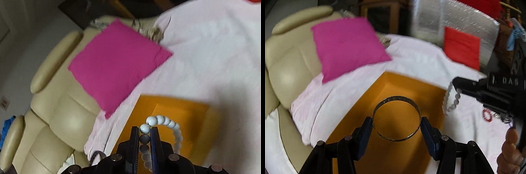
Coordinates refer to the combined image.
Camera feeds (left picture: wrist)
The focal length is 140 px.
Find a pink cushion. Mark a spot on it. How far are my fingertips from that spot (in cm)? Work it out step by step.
Where the fingertips would meet: at (143, 132), depth ≈ 12.9 cm
Pink cushion: at (115, 66), depth ≈ 56.5 cm
Ahead = object depth - fingertip depth = 56.5 - 12.9 = 43.6 cm
Right of the fingertips ≈ -11.2 cm
Down from the fingertips ≈ -15.2 cm
Straight-line distance = √(ahead² + right² + down²) = √(43.6² + (-11.2)² + (-15.2)²) = 47.5 cm
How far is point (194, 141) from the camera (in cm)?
24.0
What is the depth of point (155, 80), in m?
0.501
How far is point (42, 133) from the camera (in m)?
0.738
